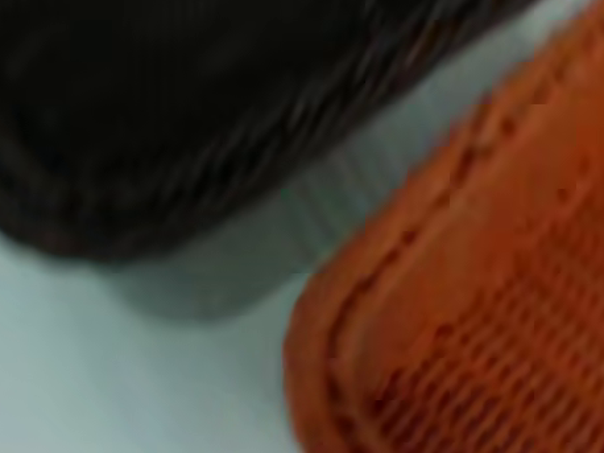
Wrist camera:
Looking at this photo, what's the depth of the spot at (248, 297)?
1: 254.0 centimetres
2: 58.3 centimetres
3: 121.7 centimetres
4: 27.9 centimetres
4: 27.9 centimetres
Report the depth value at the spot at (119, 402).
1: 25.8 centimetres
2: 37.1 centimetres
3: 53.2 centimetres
1: 25.8 centimetres
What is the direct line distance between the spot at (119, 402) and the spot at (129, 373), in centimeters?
1.0 centimetres
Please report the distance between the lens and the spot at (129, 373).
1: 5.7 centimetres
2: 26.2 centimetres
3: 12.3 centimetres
2: 26.2 centimetres
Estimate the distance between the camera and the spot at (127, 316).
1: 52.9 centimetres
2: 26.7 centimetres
2: 26.7 centimetres
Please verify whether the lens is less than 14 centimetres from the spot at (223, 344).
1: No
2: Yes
1: No
